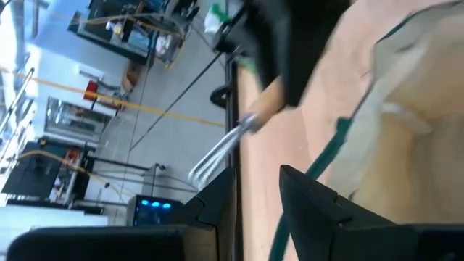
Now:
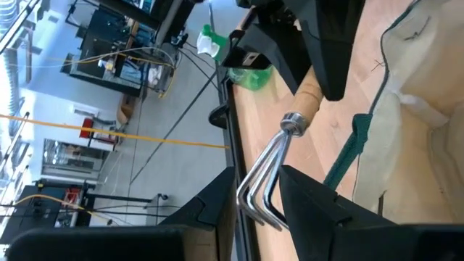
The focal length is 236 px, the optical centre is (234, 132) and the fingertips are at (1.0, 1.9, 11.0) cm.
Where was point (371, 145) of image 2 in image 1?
[347, 148]
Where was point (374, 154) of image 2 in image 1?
[349, 157]
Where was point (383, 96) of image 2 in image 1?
[367, 104]
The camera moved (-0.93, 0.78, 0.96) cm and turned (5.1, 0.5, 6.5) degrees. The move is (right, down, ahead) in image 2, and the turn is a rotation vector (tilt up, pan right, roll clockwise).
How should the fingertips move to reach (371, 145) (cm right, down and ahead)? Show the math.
Match in image 1: (347, 148)
Lens distortion: small
Without the rotation = (347, 148) rotated by (-5.1, -0.5, -6.5) degrees = (348, 156)
Disparity in x = 348 - 371 = -23 px
Pixels from centre = 348 - 234 = 114 px
Depth = (focal length · move right - pixels from centre · move ahead) / disparity = (236 · (-0.93) - 114 · 0.96) / (-23) = (-219.48 - 109.44) / (-23) = -328.92 / (-23) = 14.3 cm
Right of the camera = (x - centre x) · depth / focal length = (371 - 234) · 14.3 / 236 = 8.3 cm
Down from the camera = (y - centre y) · depth / focal length = (145 - 132) · 14.3 / 236 = 0.8 cm
Offset = (right, down, depth) - fingertips = (8.3, 0.8, 14.3) - (1.0, 1.9, 11.0) = (7.3, -1.1, 3.3) cm
Between the fingers? no
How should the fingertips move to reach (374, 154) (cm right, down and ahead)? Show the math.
Match in image 1: (349, 157)
Lens distortion: small
Without the rotation = (349, 157) rotated by (-5.1, -0.5, -6.5) degrees = (351, 165)
Disparity in x = 351 - 374 = -23 px
Pixels from centre = 351 - 234 = 117 px
Depth = (focal length · move right - pixels from centre · move ahead) / disparity = (236 · (-0.93) - 117 · 0.96) / (-23) = (-219.48 - 112.32) / (-23) = -331.8 / (-23) = 14.4 cm
Right of the camera ≈ 8.7 cm
Down from the camera ≈ 1.3 cm
Offset = (right, down, depth) - fingertips = (8.7, 1.3, 14.4) - (1.0, 1.9, 11.0) = (7.7, -0.6, 3.4) cm
Between the fingers? no
